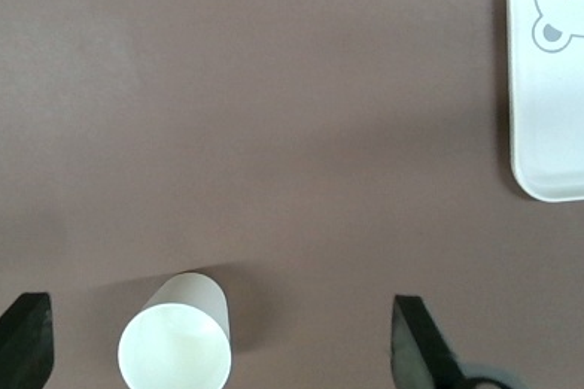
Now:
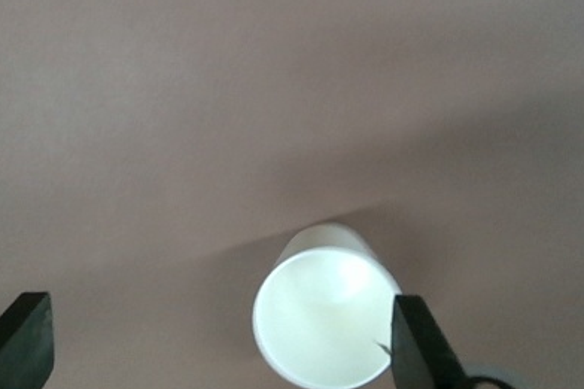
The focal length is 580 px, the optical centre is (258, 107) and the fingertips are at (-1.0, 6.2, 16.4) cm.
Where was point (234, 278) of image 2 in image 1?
[111, 308]
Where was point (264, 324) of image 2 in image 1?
[127, 350]
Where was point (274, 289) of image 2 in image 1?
[144, 322]
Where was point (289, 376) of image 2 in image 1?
out of view
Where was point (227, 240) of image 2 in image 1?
[112, 277]
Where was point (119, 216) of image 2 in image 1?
[27, 246]
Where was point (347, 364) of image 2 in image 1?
out of view
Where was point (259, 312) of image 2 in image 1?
[126, 340]
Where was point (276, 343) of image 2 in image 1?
[133, 367]
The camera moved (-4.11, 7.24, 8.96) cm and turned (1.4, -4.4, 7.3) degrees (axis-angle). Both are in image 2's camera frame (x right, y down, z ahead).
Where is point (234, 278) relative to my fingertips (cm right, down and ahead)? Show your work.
Same point in image 1: (111, 308)
Lens distortion: small
Corrected for the turn = (111, 308) rotated by (-1.4, 4.4, -7.3) degrees = (184, 335)
Parallax in y = 335 - 278 = 57 px
Pixels from centre = 335 - 107 = 228 px
Depth = (focal length * move down - pixels from centre * move ahead) / parallax = (580 * 7.24 - 228 * 8.96) / 57 = (4199.2 - 2042.88) / 57 = 2156.32 / 57 = 37.8 cm
Right of the camera = (x - centre x) * depth / focal length = (234 - 258) * 37.8 / 580 = -1.6 cm
Down from the camera = (y - centre y) * depth / focal length = (278 - 107) * 37.8 / 580 = 11.1 cm
Offset = (right, down, depth) - fingertips = (-1.6, 11.1, 37.8) - (-1.0, 6.2, 16.4) = (-0.6, 4.9, 21.4) cm
Between the fingers? no
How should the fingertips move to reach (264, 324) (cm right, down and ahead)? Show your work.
Same point in image 1: (127, 350)
Lens distortion: small
Corrected for the turn = (127, 350) rotated by (-1.4, 4.4, -7.3) degrees = (204, 376)
Parallax in x = 204 - 264 = -60 px
Pixels from centre = 204 - 258 = -54 px
Depth = (focal length * move right - pixels from centre * move ahead) / parallax = (580 * (-4.11) - (-54) * 8.96) / (-60) = (-2383.8 - (-483.84)) / (-60) = -1899.96 / (-60) = 31.7 cm
Right of the camera = (x - centre x) * depth / focal length = (264 - 258) * 31.7 / 580 = 0.3 cm
Down from the camera = (y - centre y) * depth / focal length = (324 - 107) * 31.7 / 580 = 11.9 cm
Offset = (right, down, depth) - fingertips = (0.3, 11.9, 31.7) - (-1.0, 6.2, 16.4) = (1.3, 5.7, 15.3) cm
Between the fingers? no
